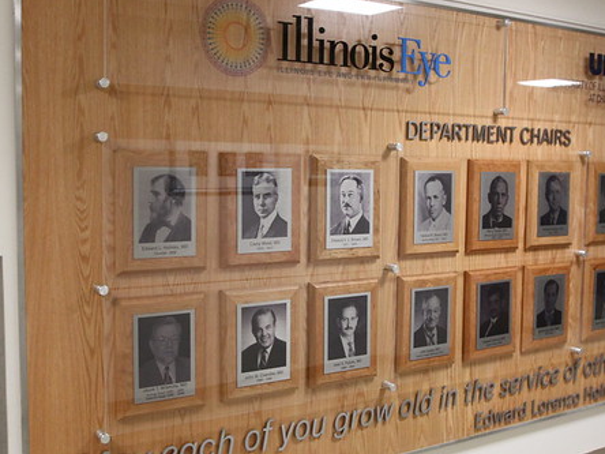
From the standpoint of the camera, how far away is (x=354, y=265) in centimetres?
327

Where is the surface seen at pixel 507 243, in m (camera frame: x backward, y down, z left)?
(-3.80, 0.09, -1.09)

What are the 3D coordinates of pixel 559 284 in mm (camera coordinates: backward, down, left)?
(-4043, 322, -1448)

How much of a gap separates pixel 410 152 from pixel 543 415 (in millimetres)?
1754

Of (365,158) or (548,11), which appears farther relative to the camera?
(548,11)

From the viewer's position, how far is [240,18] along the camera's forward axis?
9.42ft

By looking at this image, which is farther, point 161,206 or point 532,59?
point 532,59

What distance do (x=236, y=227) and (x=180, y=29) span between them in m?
0.81

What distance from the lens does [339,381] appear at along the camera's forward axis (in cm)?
325

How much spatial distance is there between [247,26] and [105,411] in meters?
1.60

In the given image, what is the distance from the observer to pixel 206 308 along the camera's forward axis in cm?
287

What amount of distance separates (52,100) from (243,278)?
103 centimetres

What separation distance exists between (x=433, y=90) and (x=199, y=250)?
56.7 inches

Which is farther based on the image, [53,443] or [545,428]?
[545,428]

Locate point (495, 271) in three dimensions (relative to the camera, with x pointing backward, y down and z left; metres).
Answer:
(-3.76, 0.24, -1.01)

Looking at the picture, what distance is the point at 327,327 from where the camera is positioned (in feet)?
10.5

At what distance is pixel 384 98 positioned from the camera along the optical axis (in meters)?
3.30

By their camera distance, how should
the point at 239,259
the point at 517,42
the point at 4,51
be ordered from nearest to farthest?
the point at 4,51, the point at 239,259, the point at 517,42

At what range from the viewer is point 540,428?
4.06 meters

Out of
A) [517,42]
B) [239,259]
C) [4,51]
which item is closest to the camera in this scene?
[4,51]

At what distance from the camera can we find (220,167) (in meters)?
2.85

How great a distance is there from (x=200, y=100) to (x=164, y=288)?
2.46 ft

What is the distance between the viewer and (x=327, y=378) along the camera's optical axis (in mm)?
3206
